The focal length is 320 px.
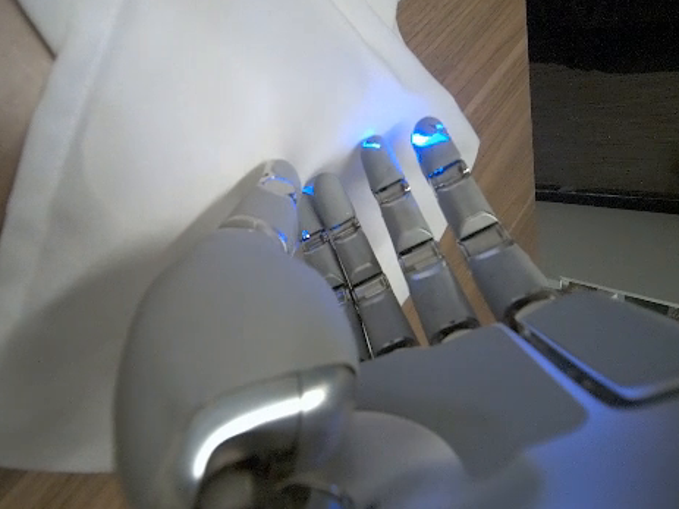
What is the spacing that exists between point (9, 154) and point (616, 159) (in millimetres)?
1911

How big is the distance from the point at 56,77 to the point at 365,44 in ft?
0.409

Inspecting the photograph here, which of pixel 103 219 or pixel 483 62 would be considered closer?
pixel 103 219

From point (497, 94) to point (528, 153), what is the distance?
0.111 meters

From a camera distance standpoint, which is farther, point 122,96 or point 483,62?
point 483,62

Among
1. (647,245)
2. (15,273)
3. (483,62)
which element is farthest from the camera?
(647,245)

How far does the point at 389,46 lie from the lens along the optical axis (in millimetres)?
165

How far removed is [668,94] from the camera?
1230mm

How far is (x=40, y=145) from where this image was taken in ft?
0.338

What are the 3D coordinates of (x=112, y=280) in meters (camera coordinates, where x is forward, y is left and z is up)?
(0.120, 0.089, -0.010)

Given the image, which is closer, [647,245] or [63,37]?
[63,37]

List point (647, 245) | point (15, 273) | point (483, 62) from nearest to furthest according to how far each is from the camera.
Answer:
point (15, 273) < point (483, 62) < point (647, 245)

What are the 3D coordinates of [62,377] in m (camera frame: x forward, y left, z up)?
(0.118, 0.109, -0.045)

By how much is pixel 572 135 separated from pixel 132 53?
1800 mm

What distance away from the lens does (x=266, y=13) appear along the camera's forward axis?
132 millimetres

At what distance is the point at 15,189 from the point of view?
102 mm

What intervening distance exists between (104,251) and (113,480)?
10.7 centimetres

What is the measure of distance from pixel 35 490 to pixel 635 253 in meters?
1.835

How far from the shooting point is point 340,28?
14.9 centimetres

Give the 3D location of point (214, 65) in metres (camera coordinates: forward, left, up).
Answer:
(0.127, 0.049, 0.068)

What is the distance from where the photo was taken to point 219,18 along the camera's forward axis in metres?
0.124

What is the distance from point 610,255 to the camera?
1.436 meters

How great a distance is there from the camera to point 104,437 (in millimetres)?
132
